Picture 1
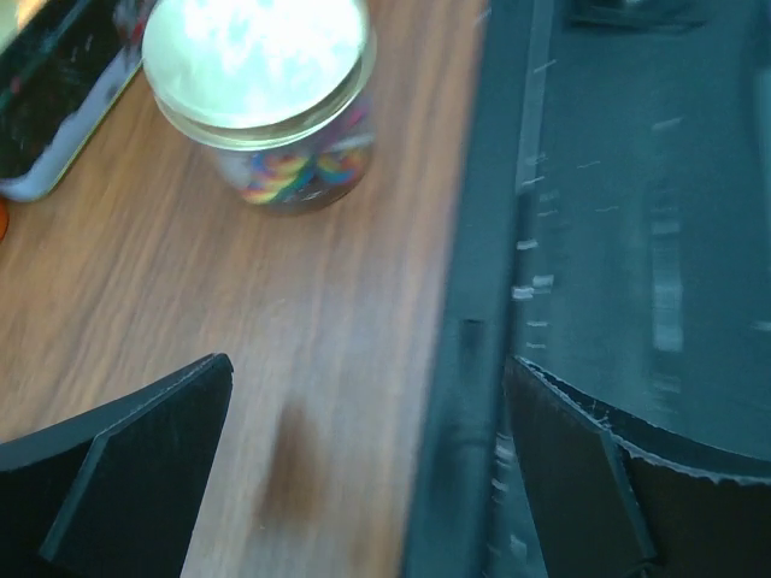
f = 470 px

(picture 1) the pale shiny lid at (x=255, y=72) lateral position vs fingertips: left by 4.1 cm
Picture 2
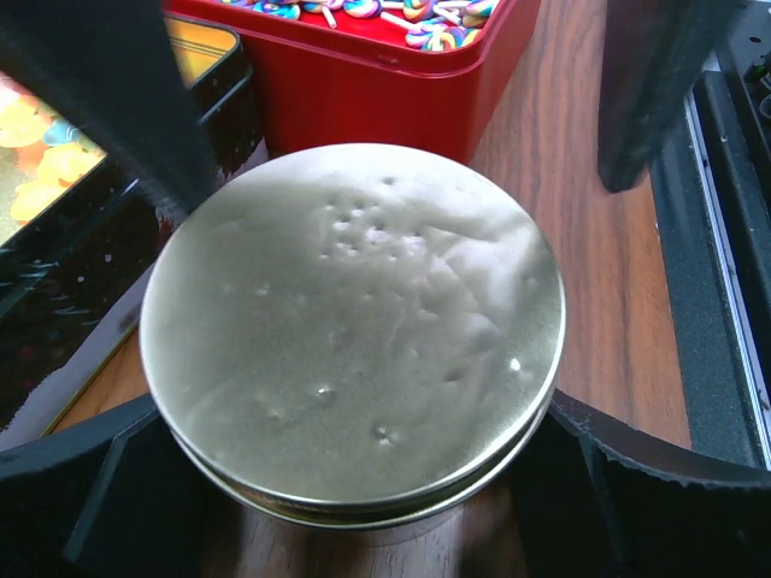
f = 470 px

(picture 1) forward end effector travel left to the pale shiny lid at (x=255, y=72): 9.1 cm
